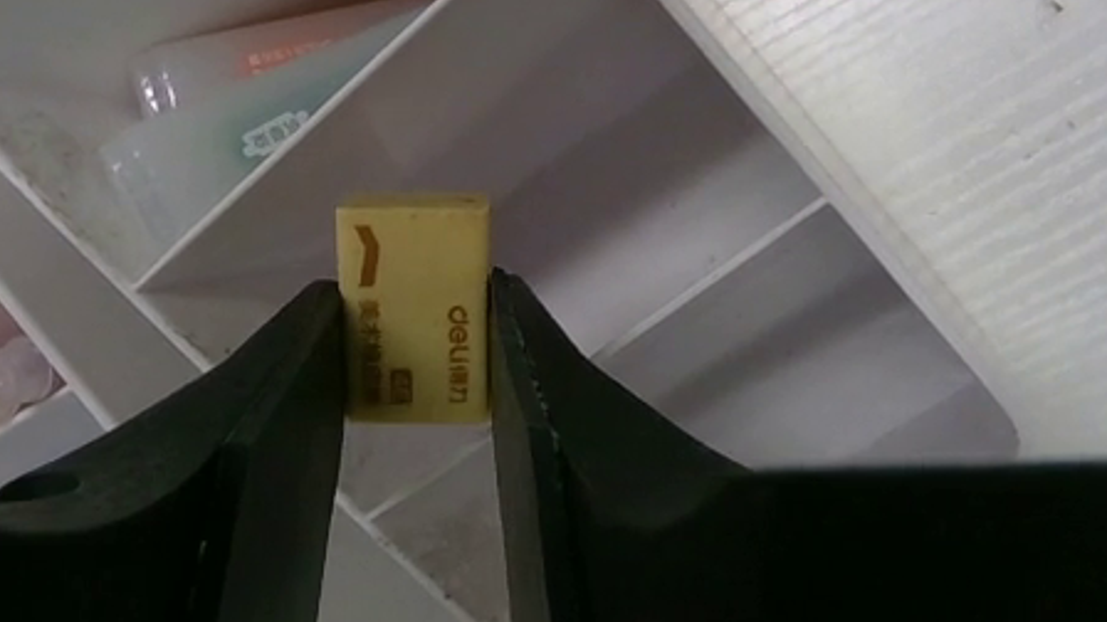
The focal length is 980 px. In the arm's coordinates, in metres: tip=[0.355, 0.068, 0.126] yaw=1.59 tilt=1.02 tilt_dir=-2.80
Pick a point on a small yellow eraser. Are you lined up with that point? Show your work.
Small yellow eraser: at (411, 250)
Spot straight below the gripper: (418, 298)
Offset right in the image ≈ 0.007 m
Offset up in the image ≈ 0.008 m
Image right, in the arm's axes = (cos(yaw), sin(yaw)) = (cos(1.59), sin(1.59)) = (-0.019, 1.000)
Image up, in the arm's axes = (-sin(yaw), cos(yaw)) = (-1.000, -0.019)
Move = offset right * image right + offset up * image up = 0.007 * (-0.019, 1.000) + 0.008 * (-1.000, -0.019) = (-0.008, 0.007) m
Target = tip + move = (0.355, 0.068) + (-0.008, 0.007) = (0.347, 0.075) m
Length of the move = sqrt((-0.008)^2 + 0.007^2) = 0.011 m
Lined up (within 0.02 m)? 0.011 < 0.02, so yes
